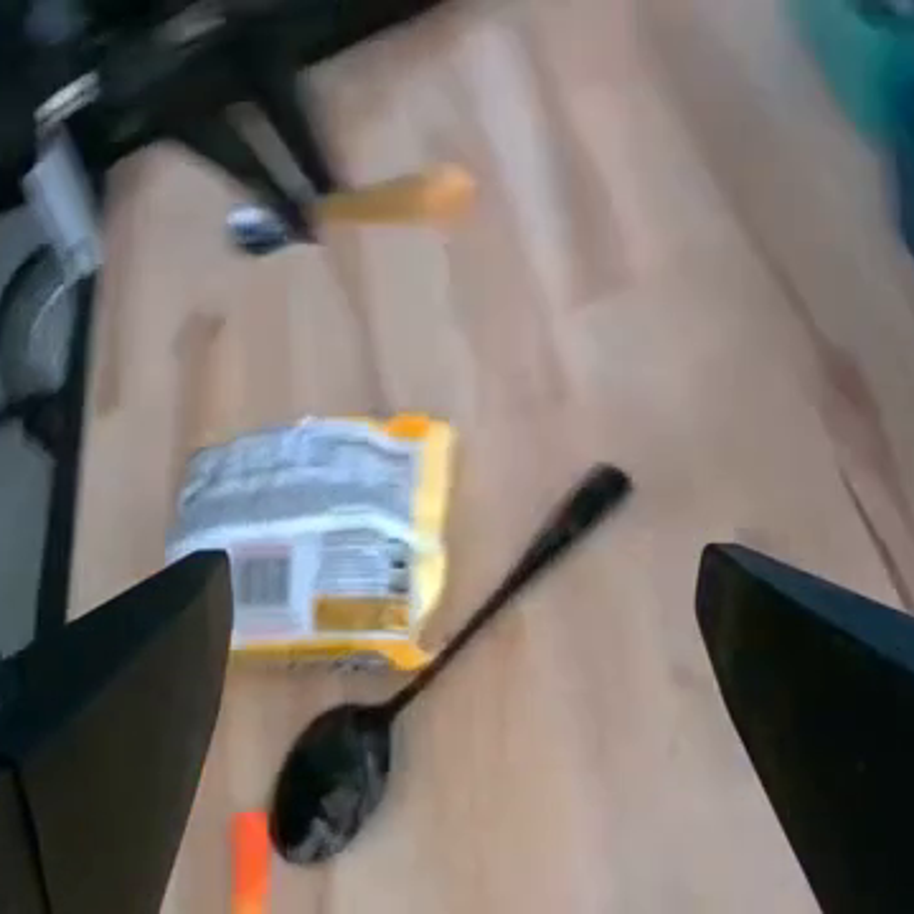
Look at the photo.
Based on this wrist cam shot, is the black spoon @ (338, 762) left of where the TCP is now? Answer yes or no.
Yes.
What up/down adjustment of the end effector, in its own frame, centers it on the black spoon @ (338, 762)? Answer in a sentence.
For the arm to point straight at the black spoon @ (338, 762), its up/down shift in the gripper frame is 0.168 meters down.
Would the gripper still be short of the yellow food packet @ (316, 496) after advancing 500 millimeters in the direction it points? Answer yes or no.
No.
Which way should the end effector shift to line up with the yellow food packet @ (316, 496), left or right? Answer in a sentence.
From the hand's current position, the yellow food packet @ (316, 496) is to the left.
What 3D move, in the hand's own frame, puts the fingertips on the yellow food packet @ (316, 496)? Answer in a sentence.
In the end effector's own frame, reaching the yellow food packet @ (316, 496) takes a move of 0.048 meters left, 0.083 meters down and 0.221 meters forward.
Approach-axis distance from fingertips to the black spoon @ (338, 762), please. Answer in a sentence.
The forward distance from the fingertips along the gripper's axis to the black spoon @ (338, 762) is 0.160 meters.
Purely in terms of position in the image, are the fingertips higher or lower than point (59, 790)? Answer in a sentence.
The fingertips are higher in the image.
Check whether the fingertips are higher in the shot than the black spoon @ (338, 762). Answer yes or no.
Yes.
